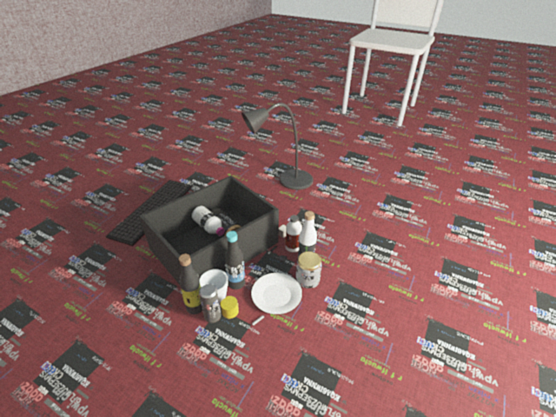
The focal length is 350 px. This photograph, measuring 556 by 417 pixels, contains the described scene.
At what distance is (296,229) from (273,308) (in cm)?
30.1

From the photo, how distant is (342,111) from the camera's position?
7.759 feet

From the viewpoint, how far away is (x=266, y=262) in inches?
50.73

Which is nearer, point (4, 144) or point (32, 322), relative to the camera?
point (32, 322)

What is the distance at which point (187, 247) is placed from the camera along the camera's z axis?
1343 mm

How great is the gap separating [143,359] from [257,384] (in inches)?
13.28

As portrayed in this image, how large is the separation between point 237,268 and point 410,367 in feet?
1.926

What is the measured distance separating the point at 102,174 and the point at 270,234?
3.286 ft

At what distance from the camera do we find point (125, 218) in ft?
4.848

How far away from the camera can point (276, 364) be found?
98.5cm

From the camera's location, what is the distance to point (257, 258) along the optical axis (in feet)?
4.282

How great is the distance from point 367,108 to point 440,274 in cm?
152.4

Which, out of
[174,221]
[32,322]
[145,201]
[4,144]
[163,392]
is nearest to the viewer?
[163,392]

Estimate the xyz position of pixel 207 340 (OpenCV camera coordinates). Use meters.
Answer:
(-0.213, 0.397, 1.042)

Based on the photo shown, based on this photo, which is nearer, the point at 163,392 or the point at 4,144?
the point at 163,392

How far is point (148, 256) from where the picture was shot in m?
1.306

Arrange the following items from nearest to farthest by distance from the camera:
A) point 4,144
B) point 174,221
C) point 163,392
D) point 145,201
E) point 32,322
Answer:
point 163,392
point 32,322
point 174,221
point 145,201
point 4,144

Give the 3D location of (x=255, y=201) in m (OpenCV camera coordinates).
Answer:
(-0.087, -0.029, 1.350)

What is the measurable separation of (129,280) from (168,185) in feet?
1.837

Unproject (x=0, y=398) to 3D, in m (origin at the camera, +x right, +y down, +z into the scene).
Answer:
(-0.728, 0.498, 0.906)

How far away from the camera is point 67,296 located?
3.803 ft

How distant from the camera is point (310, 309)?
1.130m
